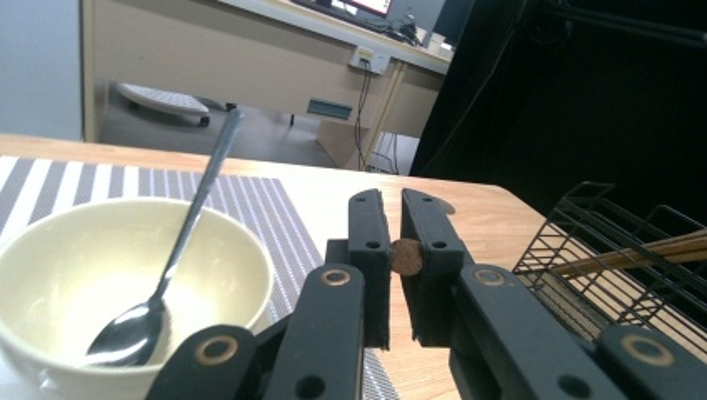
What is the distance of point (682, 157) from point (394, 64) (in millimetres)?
1083

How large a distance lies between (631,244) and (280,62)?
1377mm

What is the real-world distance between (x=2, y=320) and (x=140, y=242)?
0.080 m

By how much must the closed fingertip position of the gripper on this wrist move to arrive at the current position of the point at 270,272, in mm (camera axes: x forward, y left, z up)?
(88, 56, -33)

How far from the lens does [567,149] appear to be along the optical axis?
52.81 inches

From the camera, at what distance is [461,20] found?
199.0 centimetres

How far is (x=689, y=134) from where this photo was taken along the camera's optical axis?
103.5 centimetres

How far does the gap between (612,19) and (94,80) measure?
173.1 centimetres

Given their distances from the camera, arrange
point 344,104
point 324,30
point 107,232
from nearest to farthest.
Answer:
point 107,232 → point 324,30 → point 344,104

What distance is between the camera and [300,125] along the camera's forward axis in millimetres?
2454

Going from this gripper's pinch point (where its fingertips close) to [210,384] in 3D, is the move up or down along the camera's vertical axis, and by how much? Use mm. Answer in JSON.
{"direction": "down", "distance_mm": 18}

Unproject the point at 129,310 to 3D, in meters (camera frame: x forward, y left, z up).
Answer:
(0.193, 0.121, -0.060)

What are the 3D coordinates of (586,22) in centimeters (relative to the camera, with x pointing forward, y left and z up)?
(127.3, -82.3, 63.1)

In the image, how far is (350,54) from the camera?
1516mm

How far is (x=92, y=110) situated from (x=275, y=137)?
40.30 inches

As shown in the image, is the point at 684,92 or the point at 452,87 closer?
the point at 684,92

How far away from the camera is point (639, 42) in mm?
1150

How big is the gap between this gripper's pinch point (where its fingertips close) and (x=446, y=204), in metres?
0.464

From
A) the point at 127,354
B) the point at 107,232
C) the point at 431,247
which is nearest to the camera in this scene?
the point at 431,247

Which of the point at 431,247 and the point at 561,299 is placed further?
the point at 561,299

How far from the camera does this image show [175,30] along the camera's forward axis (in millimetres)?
1220

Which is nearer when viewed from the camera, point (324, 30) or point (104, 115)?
point (324, 30)

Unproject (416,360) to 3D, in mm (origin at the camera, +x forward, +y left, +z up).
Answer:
(273, -47, -122)

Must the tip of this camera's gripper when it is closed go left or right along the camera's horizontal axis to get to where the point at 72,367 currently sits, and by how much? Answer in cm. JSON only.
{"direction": "left", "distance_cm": 10.9}

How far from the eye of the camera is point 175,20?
1204 millimetres

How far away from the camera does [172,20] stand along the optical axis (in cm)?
120.0

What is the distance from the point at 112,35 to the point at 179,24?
0.207 m
